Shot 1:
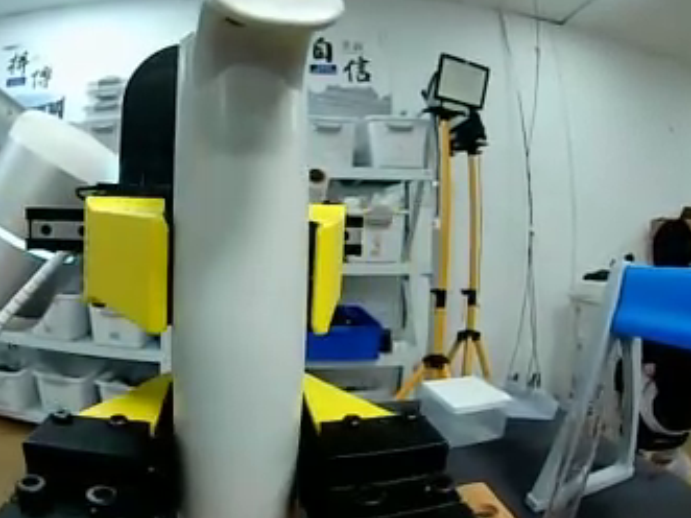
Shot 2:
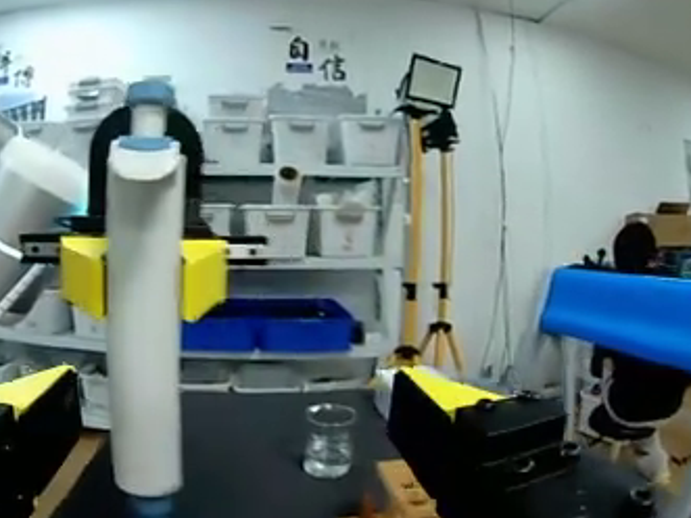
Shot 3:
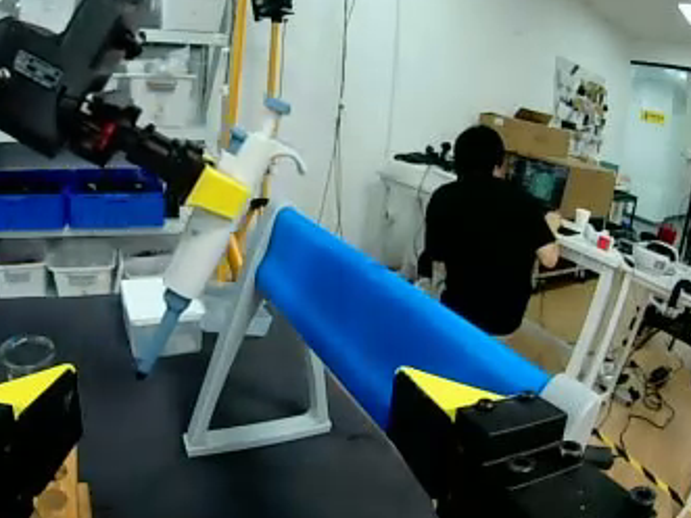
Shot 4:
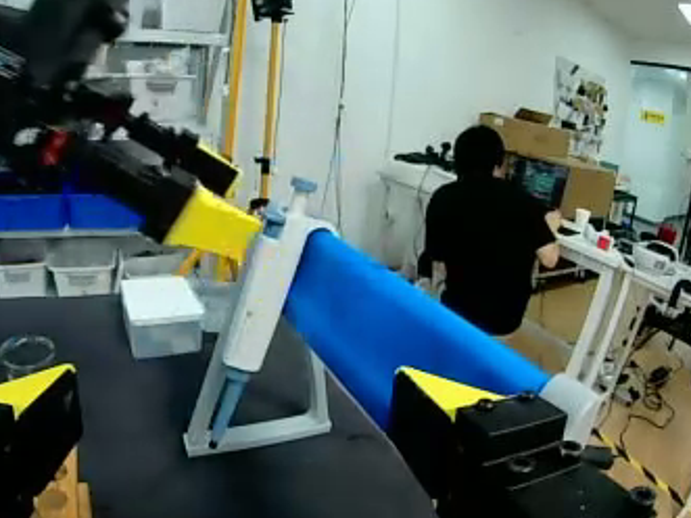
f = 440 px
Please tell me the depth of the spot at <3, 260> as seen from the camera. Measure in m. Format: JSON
{"answer_m": 1.62}
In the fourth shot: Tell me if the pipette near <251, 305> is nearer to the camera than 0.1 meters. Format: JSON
{"answer": false}
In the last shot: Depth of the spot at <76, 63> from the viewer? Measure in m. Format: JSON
{"answer_m": 0.16}
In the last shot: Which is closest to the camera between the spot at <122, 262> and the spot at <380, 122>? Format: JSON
{"answer": "spot at <122, 262>"}
